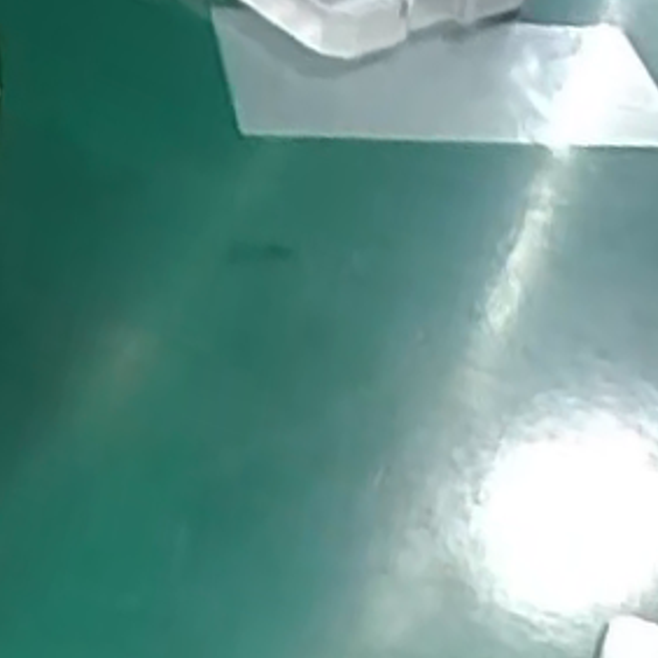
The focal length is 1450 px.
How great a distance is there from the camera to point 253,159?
300mm

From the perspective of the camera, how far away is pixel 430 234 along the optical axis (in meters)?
0.285

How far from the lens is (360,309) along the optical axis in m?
0.269

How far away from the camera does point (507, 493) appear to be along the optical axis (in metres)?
0.234

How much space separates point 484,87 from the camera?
337mm

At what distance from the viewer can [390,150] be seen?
1.016 ft

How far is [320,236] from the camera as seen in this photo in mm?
281

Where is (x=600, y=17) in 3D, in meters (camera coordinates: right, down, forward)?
(0.069, -0.079, 0.368)

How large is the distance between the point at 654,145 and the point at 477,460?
11.7cm

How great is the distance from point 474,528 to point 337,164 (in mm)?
100

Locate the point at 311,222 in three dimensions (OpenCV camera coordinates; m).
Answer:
(-0.003, -0.021, 0.283)

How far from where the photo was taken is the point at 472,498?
0.768 feet

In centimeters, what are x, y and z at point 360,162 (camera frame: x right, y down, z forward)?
(0.7, -3.5, 30.3)

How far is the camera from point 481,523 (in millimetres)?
229
